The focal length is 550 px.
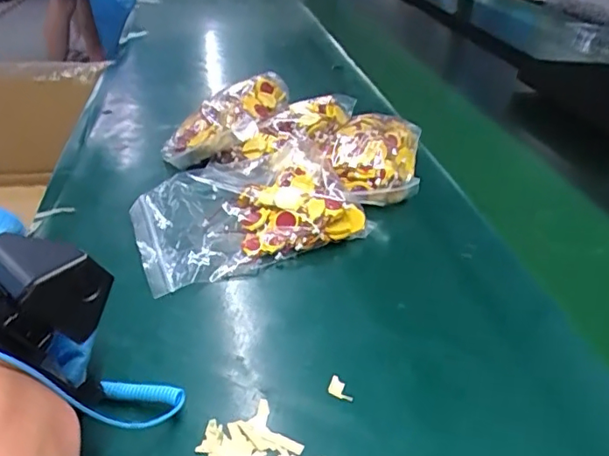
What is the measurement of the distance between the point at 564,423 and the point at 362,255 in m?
0.18

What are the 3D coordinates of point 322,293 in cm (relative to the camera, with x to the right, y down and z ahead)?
(1.2, 4.5, 37.3)

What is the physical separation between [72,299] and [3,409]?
47mm

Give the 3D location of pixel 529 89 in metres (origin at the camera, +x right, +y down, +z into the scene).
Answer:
(0.313, -0.193, 0.767)

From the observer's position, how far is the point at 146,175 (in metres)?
1.57

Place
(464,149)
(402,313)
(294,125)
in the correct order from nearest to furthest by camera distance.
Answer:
(402,313), (294,125), (464,149)

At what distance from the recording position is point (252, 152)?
1.612 ft

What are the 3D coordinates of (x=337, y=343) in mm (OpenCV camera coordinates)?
(20, 69, 329)

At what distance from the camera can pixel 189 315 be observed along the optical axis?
0.35 meters

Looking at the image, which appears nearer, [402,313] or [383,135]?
[402,313]

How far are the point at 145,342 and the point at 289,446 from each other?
11.4cm

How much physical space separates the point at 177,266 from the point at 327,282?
0.11 metres

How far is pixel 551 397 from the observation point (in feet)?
1.02

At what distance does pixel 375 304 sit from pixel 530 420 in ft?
0.37

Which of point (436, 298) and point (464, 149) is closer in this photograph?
point (436, 298)

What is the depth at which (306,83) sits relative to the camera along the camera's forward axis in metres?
1.00

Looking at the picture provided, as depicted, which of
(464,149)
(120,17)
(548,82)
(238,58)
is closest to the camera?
(548,82)

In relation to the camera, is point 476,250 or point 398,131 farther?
point 398,131

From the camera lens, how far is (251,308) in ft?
1.18

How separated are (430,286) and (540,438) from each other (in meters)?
0.12

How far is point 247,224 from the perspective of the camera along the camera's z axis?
419 millimetres

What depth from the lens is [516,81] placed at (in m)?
0.76

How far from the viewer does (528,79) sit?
0.76 metres
